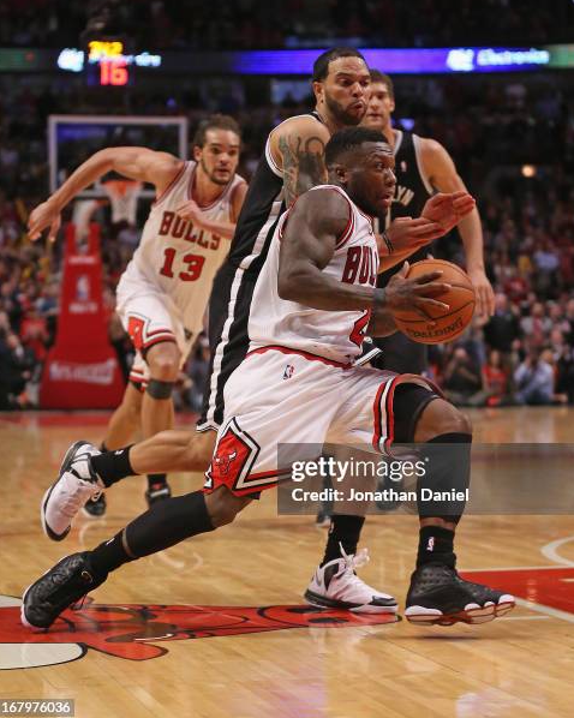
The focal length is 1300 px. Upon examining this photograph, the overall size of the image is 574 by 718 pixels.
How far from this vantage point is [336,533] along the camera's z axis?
499 centimetres

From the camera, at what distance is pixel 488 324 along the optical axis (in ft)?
56.1

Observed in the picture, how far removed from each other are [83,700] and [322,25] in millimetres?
23862

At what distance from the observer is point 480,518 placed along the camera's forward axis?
24.0 ft

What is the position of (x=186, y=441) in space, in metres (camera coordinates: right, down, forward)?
(-0.40, 0.33, 5.13)

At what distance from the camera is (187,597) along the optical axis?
196 inches

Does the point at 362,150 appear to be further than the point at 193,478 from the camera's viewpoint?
No

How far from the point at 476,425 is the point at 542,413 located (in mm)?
2131

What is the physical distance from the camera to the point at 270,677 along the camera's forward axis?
3.77 metres

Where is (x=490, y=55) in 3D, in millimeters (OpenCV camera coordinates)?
(3822, -5694, 24370)

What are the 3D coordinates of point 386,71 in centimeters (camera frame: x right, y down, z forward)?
(184, -535, 2415)

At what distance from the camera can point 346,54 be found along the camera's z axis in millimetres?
5193

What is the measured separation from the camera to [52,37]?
23468mm

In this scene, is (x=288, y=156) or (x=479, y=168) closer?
(x=288, y=156)

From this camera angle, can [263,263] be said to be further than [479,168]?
No

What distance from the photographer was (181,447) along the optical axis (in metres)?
5.13

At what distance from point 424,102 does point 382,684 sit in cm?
2374

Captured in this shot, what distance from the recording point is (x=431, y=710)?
337cm

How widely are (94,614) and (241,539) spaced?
6.30ft

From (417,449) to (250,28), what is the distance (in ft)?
70.5

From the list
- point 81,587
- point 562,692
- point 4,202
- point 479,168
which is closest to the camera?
point 562,692

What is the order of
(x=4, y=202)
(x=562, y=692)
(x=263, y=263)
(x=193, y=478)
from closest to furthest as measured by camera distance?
(x=562, y=692) < (x=263, y=263) < (x=193, y=478) < (x=4, y=202)

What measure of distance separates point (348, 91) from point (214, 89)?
21.5 m
